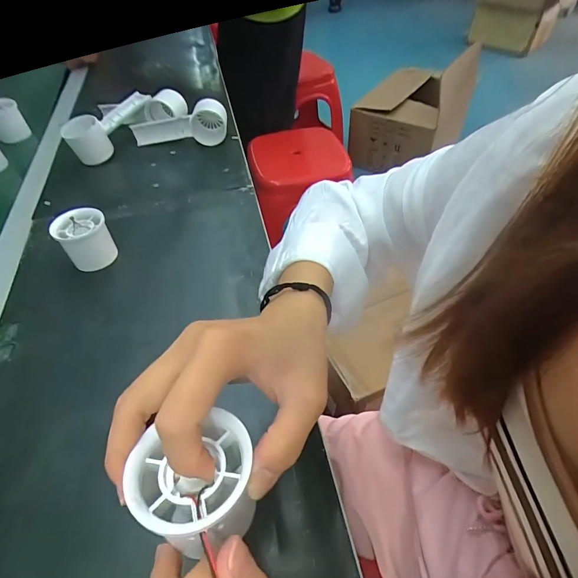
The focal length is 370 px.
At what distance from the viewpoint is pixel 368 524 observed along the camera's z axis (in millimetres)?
400

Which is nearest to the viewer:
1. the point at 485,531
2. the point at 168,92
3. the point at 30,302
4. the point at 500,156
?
the point at 500,156

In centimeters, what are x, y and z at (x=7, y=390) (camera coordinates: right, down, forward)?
(-25.6, 9.2, 33.7)

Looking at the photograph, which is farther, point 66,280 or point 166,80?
point 166,80

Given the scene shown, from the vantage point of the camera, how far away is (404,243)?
309 mm

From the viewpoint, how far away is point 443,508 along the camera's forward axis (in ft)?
1.128

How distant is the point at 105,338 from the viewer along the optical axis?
37.9 cm

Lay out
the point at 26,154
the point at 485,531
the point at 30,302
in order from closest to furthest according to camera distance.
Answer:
the point at 485,531, the point at 30,302, the point at 26,154

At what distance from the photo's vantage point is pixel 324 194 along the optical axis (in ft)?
1.191

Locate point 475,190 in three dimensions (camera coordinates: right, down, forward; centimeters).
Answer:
(11.5, -6.1, 22.8)

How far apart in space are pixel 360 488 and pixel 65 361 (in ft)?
1.113

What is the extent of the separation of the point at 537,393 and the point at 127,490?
20.6 centimetres

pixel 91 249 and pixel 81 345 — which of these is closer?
pixel 81 345

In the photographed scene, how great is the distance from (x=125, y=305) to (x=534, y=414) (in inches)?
15.09

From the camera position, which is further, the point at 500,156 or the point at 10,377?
the point at 10,377

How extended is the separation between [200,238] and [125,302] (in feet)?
0.401

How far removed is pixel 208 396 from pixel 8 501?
0.234 m

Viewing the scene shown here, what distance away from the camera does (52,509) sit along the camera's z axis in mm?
273

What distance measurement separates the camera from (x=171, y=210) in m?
0.520

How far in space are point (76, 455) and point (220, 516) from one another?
0.677 feet

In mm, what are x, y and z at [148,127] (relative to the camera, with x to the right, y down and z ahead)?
(-241, -277, 636)

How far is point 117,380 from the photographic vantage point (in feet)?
1.123

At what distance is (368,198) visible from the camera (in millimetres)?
345
